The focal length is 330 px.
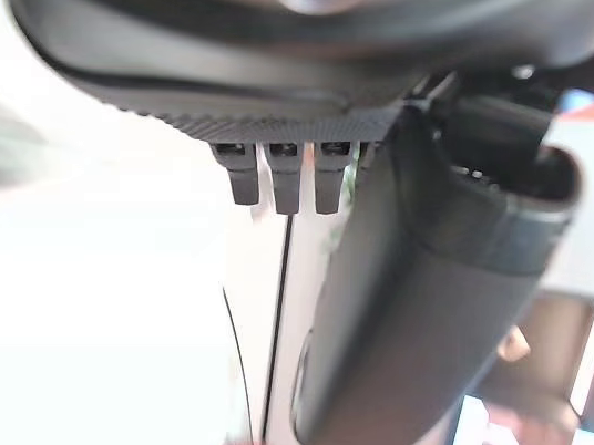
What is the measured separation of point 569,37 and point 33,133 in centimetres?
30.5

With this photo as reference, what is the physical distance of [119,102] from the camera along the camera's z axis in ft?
0.21

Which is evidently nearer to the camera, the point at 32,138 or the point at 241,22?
the point at 241,22

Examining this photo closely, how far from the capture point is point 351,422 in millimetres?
78

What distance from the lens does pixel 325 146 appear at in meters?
0.13

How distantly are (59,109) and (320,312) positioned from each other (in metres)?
0.28

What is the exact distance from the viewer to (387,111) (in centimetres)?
6.4

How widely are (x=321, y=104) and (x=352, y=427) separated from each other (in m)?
0.07

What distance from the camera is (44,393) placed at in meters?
0.26

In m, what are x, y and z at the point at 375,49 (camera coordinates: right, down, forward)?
(0.012, -0.025, 0.049)

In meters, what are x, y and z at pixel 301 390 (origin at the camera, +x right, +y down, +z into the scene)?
(0.002, 0.046, 0.090)

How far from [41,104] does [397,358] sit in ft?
0.99

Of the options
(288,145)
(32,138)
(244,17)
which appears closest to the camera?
(244,17)

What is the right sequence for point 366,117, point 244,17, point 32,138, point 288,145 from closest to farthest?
point 244,17 < point 366,117 < point 288,145 < point 32,138

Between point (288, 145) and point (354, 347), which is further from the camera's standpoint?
point (288, 145)

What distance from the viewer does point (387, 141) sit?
0.06 metres

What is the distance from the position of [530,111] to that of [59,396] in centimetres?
35.3

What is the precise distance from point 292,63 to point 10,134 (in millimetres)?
260

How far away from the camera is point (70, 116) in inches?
10.56

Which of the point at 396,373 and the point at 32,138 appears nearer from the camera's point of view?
the point at 396,373

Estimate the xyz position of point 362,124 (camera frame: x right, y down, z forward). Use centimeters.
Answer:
(1.5, -2.1, 7.2)

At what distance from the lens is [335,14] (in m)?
0.05

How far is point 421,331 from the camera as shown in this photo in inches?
2.32
